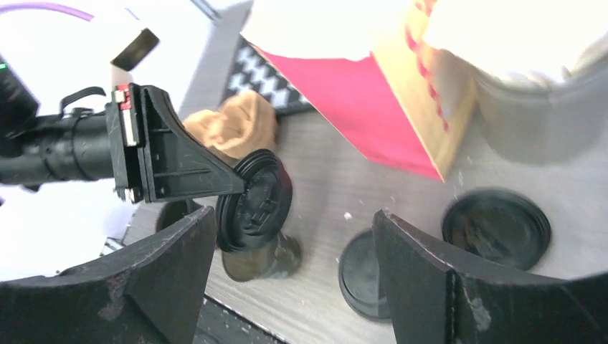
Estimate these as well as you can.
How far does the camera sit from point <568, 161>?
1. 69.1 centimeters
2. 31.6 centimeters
2
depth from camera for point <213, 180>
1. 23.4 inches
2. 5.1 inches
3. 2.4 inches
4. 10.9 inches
4
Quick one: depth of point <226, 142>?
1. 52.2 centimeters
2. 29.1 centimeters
1
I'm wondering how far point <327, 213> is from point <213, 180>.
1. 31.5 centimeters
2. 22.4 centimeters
2
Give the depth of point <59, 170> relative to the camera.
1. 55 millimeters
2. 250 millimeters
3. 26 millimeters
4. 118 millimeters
2
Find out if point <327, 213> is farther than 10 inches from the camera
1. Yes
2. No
1
